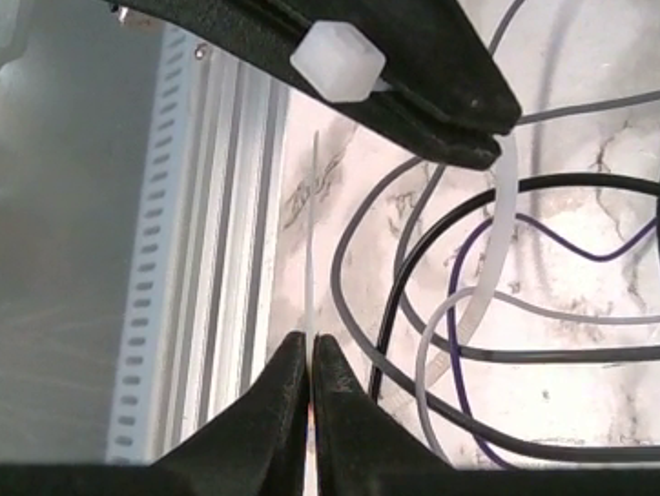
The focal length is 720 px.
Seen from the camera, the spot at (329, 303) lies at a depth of 29.6 cm.
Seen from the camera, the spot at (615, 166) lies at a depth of 22.5 cm.
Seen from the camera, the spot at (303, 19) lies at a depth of 8.3 cm.
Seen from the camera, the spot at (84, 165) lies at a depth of 49.3 cm.
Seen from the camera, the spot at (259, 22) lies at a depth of 8.6 cm.
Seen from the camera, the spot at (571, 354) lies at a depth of 21.9 cm.
